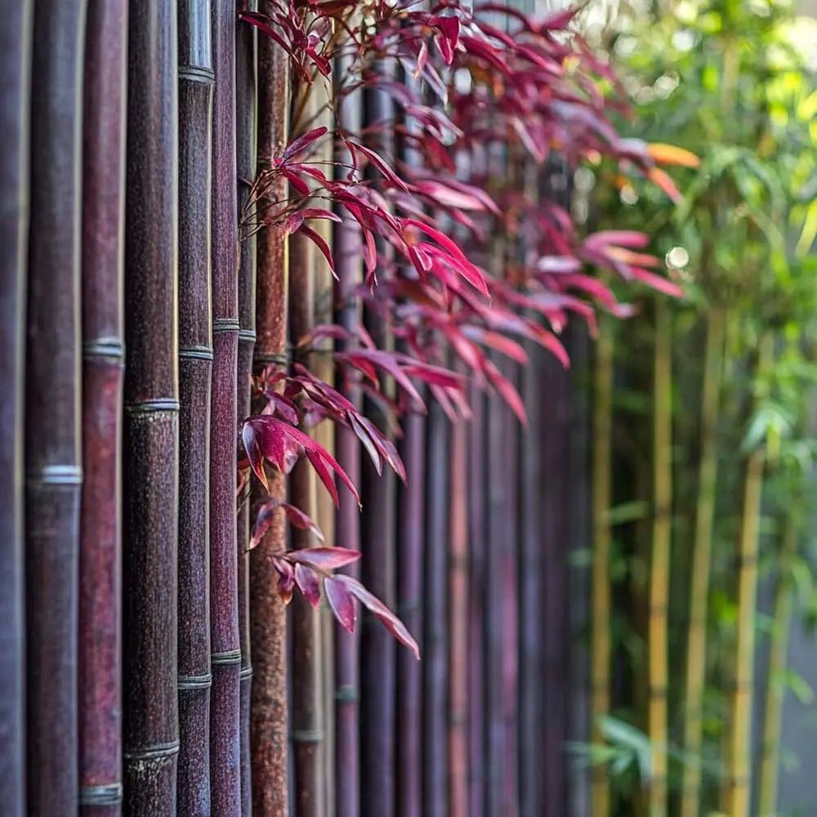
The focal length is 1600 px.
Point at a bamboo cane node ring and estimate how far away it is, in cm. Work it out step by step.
Position in the image: (153, 752)
Endpoints: (123, 756), (178, 747)
Span in pixels = √((178 - 123)² + (756 - 747)²) = 56 px
Real span ≈ 4.2 cm
Depth = focal length · real span / span in pixels = 1600 · 4.2 / 56 = 120.0 cm
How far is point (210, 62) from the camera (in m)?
1.252
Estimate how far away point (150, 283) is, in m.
1.210
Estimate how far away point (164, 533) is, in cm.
120.9
